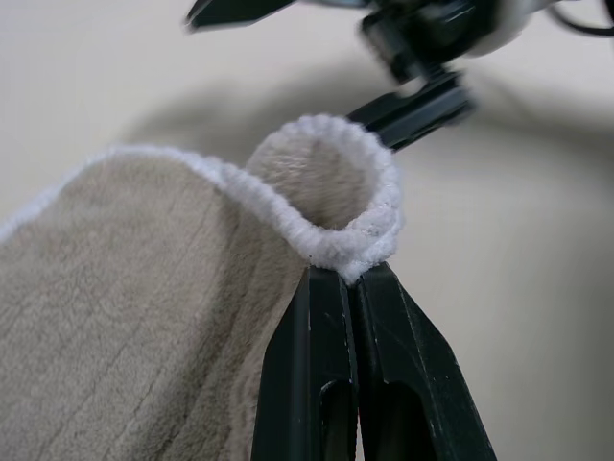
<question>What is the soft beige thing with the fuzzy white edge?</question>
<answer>It looks like a beige cloth or towel with a white border.</answer>
<question>Depth ordering question: the towel near 135,318 in front of point 304,285 relative to the camera?</question>
<answer>No</answer>
<question>Please estimate how far point 203,407 lies from the towel near 135,318. Reply in plain English.</question>
<answer>Close to 0.029 m.</answer>
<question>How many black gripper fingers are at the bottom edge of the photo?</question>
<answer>Two.</answer>
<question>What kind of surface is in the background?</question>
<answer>A plain, pale off-white surface.</answer>
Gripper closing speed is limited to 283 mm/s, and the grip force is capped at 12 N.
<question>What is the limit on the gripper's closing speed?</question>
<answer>283 mm/s.</answer>
